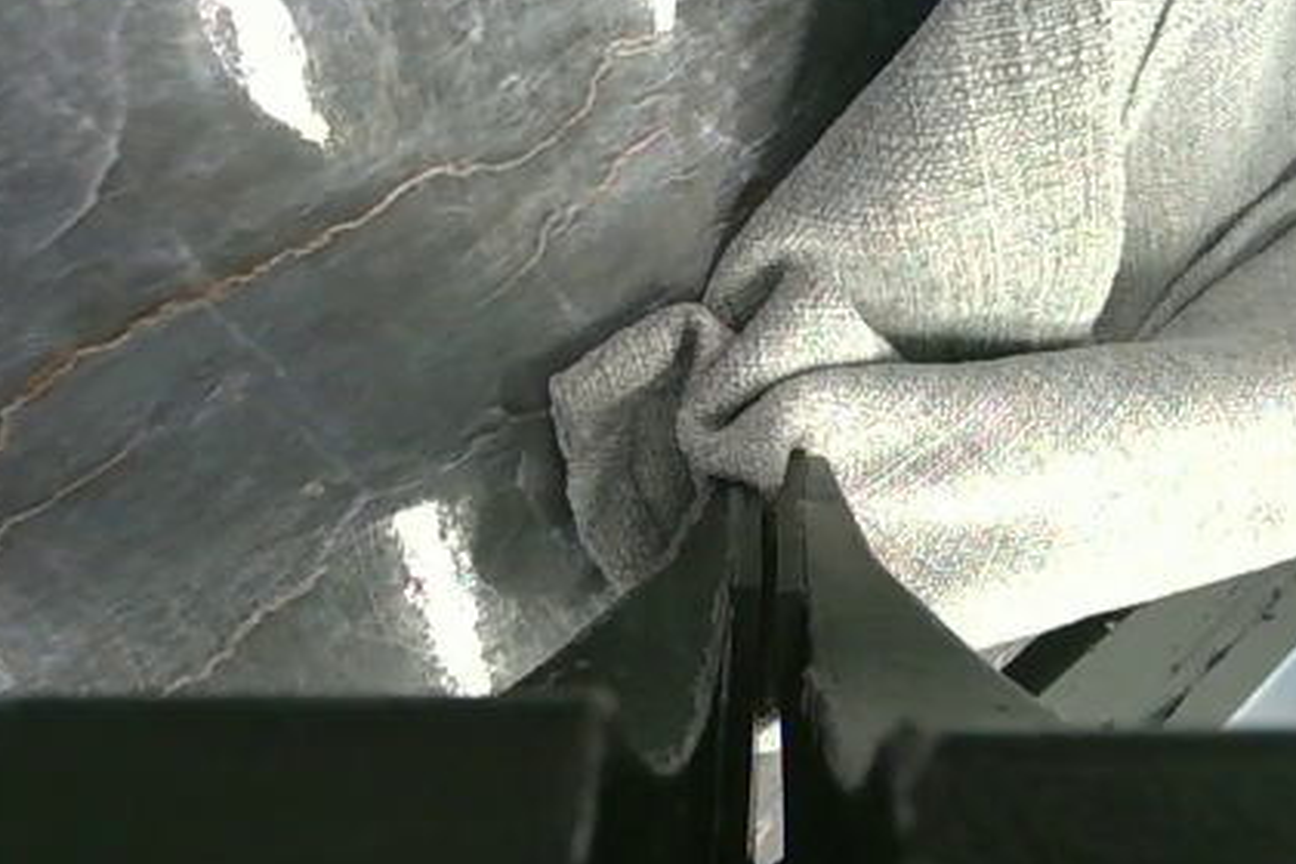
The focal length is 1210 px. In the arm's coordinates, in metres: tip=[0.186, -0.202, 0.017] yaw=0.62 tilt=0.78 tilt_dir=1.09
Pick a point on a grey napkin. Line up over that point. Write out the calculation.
Grey napkin: pixel (1072, 165)
Where the gripper would land: (707, 437)
Offset right in the image: about 0.040 m
Offset up in the image: about 0.034 m
Image right, in the arm's axes = (cos(yaw), sin(yaw)) = (cos(0.62), sin(0.62)) = (0.814, 0.581)
Image up, in the arm's axes = (-sin(yaw), cos(yaw)) = (-0.581, 0.814)
Move = offset right * image right + offset up * image up = 0.040 * (0.814, 0.581) + 0.034 * (-0.581, 0.814) = (0.013, 0.051) m
Target = tip + move = (0.186, -0.202) + (0.013, 0.051) = (0.199, -0.151) m
Distance to move = sqrt(0.013^2 + 0.051^2) = 0.053 m
Lined up before the move (within 0.02 m)? 0.053 >= 0.02, so no
